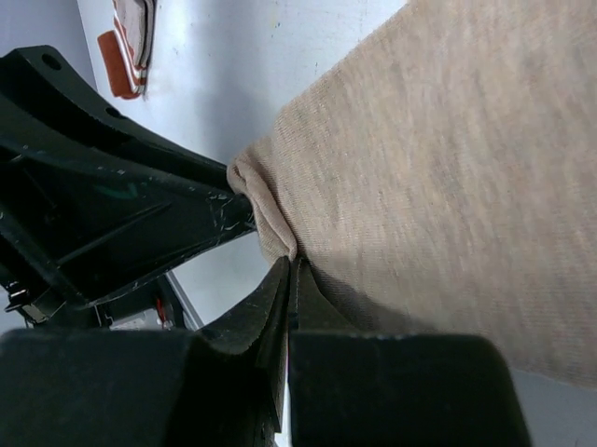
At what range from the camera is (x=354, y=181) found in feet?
0.344

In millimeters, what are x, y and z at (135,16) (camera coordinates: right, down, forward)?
(-118, -142, 251)

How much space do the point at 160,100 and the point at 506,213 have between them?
10.67 inches

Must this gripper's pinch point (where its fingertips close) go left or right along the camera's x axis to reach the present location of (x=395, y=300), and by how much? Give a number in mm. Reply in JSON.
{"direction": "right", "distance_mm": 29}

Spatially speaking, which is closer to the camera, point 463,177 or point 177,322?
point 463,177

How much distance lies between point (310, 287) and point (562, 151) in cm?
7.1

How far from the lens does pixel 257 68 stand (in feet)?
0.473

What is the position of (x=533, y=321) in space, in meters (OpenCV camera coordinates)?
(0.042, 0.019, 0.067)

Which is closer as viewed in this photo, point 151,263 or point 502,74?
point 502,74

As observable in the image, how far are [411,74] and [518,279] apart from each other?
48 mm

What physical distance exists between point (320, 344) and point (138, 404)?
0.016 metres

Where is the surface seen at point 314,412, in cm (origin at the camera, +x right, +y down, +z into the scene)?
(0.1, 1.5, 3.0)

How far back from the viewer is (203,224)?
0.468 ft

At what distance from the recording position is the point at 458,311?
8.2 centimetres

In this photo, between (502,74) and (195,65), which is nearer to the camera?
(502,74)

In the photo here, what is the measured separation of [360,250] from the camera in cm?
10.7

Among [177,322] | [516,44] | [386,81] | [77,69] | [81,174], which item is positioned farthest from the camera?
[77,69]

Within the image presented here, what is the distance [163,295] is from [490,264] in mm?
430

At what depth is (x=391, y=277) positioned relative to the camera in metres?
0.098

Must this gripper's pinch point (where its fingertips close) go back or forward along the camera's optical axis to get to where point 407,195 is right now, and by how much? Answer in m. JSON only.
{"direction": "back", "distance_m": 0.061}

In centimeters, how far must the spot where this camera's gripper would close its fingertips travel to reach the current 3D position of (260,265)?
4.9

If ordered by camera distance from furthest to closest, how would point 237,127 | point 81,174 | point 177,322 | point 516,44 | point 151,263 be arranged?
point 177,322
point 237,127
point 151,263
point 81,174
point 516,44

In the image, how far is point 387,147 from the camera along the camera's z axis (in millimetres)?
92

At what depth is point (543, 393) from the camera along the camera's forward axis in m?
0.075

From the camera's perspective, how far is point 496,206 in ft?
0.228

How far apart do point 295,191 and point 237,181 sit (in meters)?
0.034

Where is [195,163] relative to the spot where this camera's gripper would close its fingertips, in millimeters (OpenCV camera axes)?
(-43, -44, 12)
